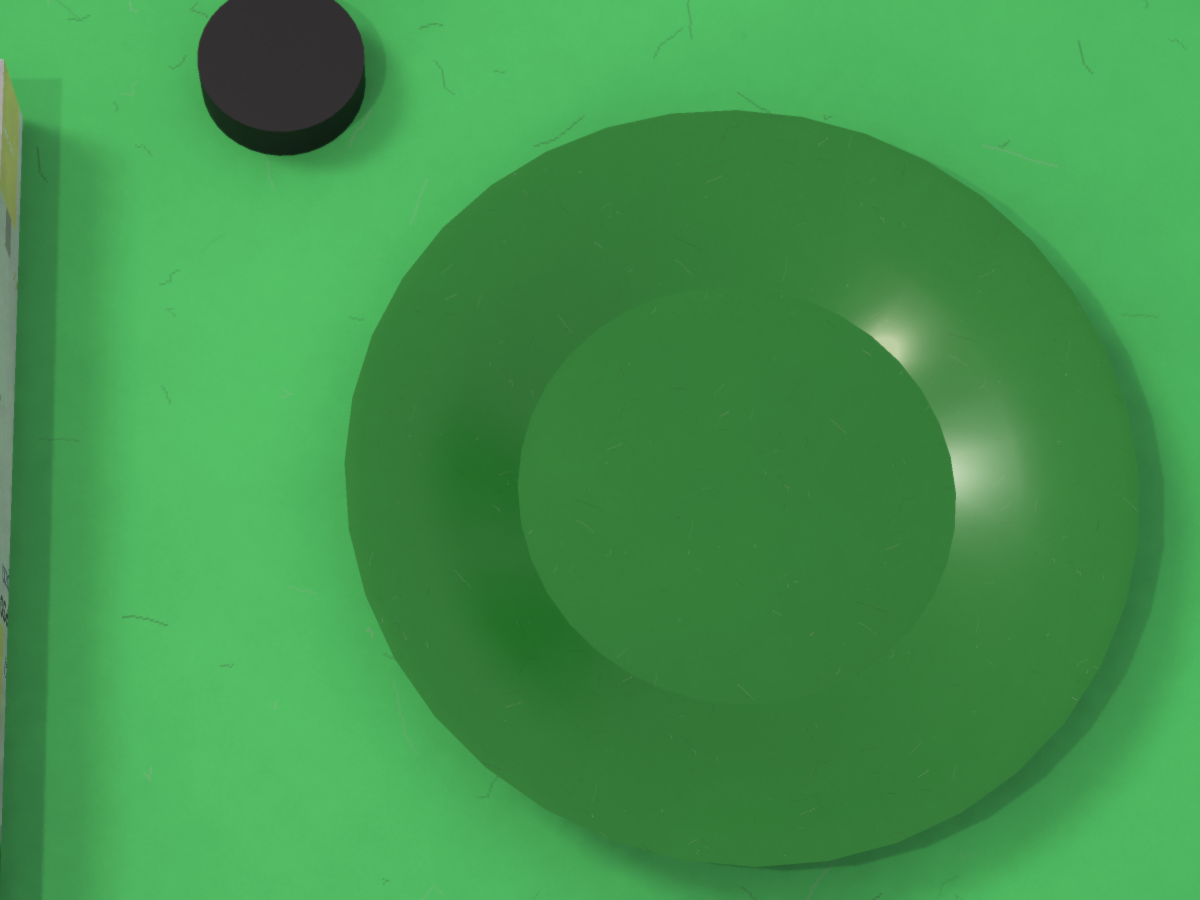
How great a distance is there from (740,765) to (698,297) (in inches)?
4.23

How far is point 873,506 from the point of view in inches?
22.09

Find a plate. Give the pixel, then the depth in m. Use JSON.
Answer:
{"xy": [742, 488], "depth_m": 0.561}

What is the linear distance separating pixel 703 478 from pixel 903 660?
0.058 meters

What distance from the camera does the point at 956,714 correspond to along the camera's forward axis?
1.765ft

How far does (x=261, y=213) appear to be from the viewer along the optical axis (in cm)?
57.9

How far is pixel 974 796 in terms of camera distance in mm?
527

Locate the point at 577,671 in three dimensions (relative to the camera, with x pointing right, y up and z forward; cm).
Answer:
(-0.5, -4.6, 54.1)

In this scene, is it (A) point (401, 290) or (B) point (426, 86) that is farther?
(B) point (426, 86)

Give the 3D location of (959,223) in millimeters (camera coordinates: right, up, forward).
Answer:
(79, 50, 572)

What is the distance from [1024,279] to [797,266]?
0.050 meters

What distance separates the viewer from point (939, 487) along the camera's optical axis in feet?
1.849

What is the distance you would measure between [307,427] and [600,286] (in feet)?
0.234

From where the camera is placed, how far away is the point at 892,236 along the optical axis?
1.882ft

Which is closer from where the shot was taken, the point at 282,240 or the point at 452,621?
the point at 452,621

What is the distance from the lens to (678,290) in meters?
0.575

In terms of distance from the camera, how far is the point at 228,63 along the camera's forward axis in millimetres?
577
